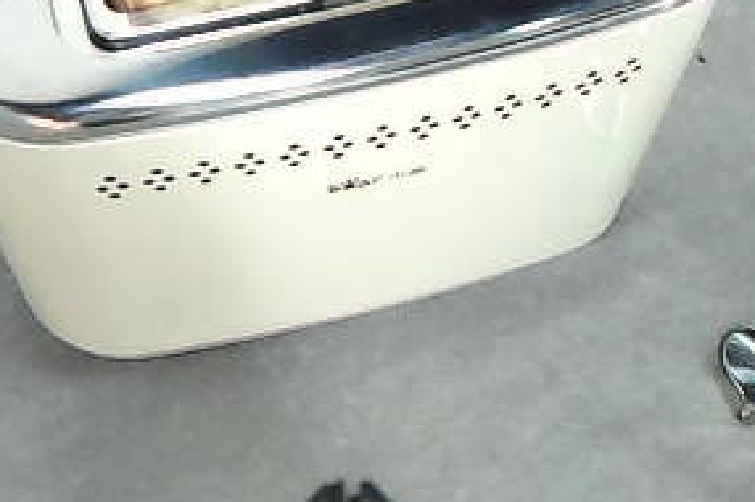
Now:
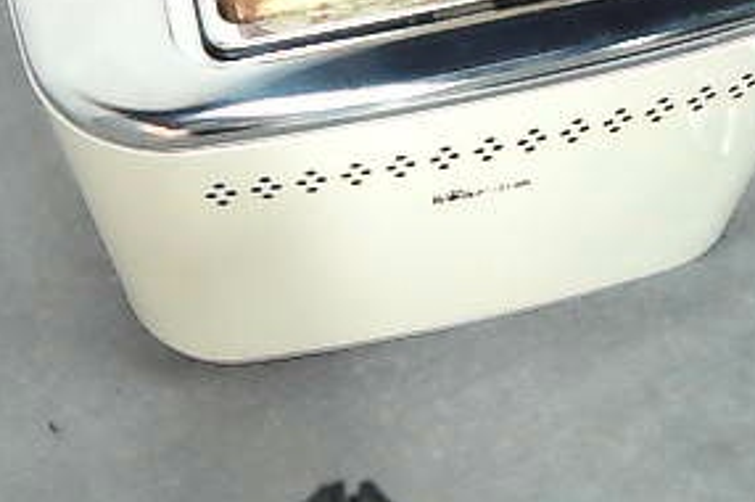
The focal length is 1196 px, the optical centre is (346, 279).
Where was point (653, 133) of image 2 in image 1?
[544, 118]
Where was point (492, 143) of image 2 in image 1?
[385, 131]
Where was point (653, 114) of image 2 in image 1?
[542, 100]
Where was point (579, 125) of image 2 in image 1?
[471, 111]
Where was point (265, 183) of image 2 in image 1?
[157, 175]
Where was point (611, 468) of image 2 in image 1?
[513, 450]
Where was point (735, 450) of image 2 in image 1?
[633, 428]
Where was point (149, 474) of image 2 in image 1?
[50, 473]
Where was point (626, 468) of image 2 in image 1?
[529, 450]
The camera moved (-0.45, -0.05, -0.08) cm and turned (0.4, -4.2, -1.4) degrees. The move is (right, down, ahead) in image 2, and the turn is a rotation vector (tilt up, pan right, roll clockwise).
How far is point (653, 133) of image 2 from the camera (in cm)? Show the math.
Match in image 1: (544, 118)
Lens distortion: small
Corrected for the turn = (544, 118) rotated by (-0.4, 4.2, 1.4) degrees = (639, 130)
Disparity in x = 639 − 653 = -14 px
Pixels from centre = 639 − 346 = 293 px
Depth = (focal length × move right − pixels from centre × move ahead) / disparity = (1196 × (-0.45) − 293 × (-0.08)) / (-14) = (-538.2 − (-23.44)) / (-14) = -514.76 / (-14) = 36.8 cm
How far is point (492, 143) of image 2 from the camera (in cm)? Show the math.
Match in image 1: (385, 131)
Lens distortion: small
Corrected for the turn = (385, 131) rotated by (-0.4, 4.2, 1.4) degrees = (477, 141)
Disparity in x = 477 − 492 = -15 px
Pixels from centre = 477 − 346 = 131 px
Depth = (focal length × move right − pixels from centre × move ahead) / disparity = (1196 × (-0.45) − 131 × (-0.08)) / (-15) = (-538.2 − (-10.48)) / (-15) = -527.72 / (-15) = 35.2 cm
